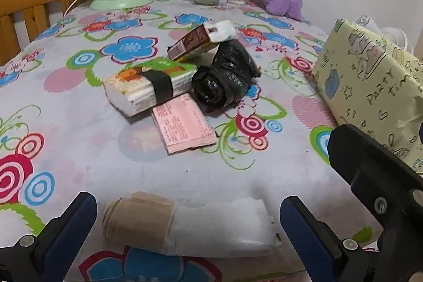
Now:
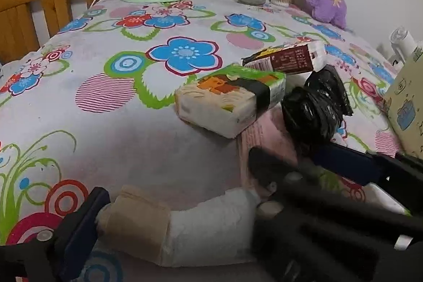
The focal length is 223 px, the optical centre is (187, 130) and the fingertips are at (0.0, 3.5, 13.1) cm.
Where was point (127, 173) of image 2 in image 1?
[69, 126]
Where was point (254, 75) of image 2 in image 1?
[163, 67]
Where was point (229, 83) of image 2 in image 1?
[138, 73]
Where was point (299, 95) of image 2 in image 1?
[203, 73]
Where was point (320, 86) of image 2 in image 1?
[225, 59]
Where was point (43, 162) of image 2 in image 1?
[18, 125]
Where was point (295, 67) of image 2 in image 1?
[197, 42]
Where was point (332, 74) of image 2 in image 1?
[235, 47]
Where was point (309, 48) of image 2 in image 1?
[206, 25]
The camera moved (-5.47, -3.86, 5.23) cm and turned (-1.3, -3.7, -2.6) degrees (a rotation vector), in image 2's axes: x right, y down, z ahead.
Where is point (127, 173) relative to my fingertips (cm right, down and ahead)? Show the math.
Match in image 1: (69, 126)
Lens distortion: significant, but it mostly cancels in the depth
Corrected for the turn = (69, 126) rotated by (1.3, 3.7, 2.6) degrees = (87, 116)
Disparity in y = 116 - 173 = -57 px
Pixels from centre = 116 - 130 = -14 px
Depth = (focal length × move down - pixels from centre × move ahead) / disparity = (223 × (-3.86) - (-14) × 5.23) / (-57) = (-860.78 - (-73.22)) / (-57) = -787.56 / (-57) = 13.8 cm
Right of the camera ≈ -3.9 cm
Down from the camera ≈ 2.8 cm
Offset = (right, down, depth) - fingertips = (-3.9, 2.8, 13.8) - (0.0, 3.5, 13.1) = (-3.9, -0.7, 0.7) cm
Between the fingers? maybe
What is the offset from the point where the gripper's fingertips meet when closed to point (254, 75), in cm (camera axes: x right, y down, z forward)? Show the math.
Match in image 1: (163, 67)
Lens distortion: small
Corrected for the turn = (163, 67) rotated by (1.3, 3.7, 2.6) degrees = (180, 61)
Disparity in x = 180 - 254 = -74 px
Pixels from centre = 180 - 187 = -7 px
Depth = (focal length × move right - pixels from centre × move ahead) / disparity = (223 × (-5.47) - (-7) × 5.23) / (-74) = (-1219.81 - (-36.61)) / (-74) = -1183.2 / (-74) = 16.0 cm
Right of the camera ≈ 5.0 cm
Down from the camera ≈ -4.1 cm
Offset = (right, down, depth) - fingertips = (5.0, -4.1, 16.0) - (0.0, 3.5, 13.1) = (5.0, -7.6, 2.9) cm
Between the fingers? no
